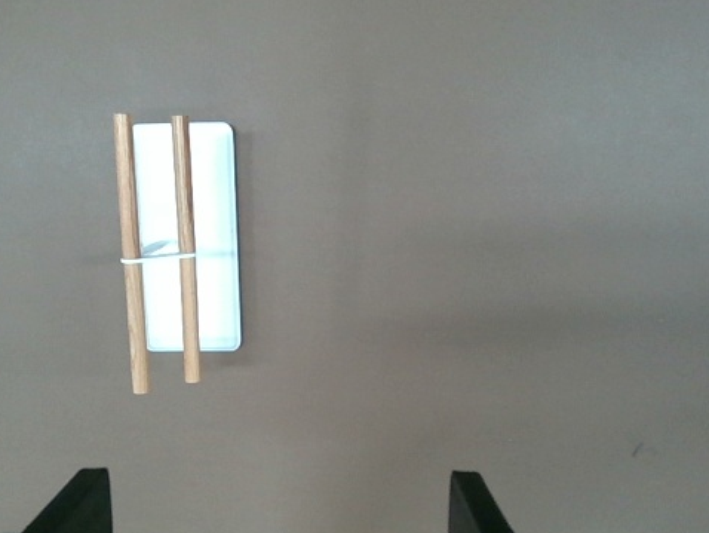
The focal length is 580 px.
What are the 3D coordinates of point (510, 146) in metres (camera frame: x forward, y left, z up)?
(0.613, -0.161, 0.124)

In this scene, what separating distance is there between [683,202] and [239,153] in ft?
1.54

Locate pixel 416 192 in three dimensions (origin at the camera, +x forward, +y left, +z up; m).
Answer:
(0.615, -0.064, 0.078)

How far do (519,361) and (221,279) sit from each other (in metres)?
0.34

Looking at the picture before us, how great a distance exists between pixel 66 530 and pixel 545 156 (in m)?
0.59

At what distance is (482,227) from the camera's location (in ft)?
2.05

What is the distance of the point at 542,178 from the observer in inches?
24.39

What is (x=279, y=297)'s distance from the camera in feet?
2.05

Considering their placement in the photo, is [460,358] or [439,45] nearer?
[439,45]

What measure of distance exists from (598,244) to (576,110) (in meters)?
0.14

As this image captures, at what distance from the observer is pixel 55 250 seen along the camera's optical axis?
605 mm

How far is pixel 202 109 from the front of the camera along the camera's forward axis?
1.938ft

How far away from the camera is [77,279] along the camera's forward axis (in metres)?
0.61

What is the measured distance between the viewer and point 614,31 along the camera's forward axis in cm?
60.1

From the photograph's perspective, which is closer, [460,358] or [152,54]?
[152,54]

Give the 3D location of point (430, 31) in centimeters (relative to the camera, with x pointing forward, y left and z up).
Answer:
(59.1, -7.6, 23.5)

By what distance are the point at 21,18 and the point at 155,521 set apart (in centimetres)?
57.3

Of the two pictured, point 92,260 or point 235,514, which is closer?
point 92,260

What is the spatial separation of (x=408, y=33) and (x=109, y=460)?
22.67 inches

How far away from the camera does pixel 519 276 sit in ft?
2.08

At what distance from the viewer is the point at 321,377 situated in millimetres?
641
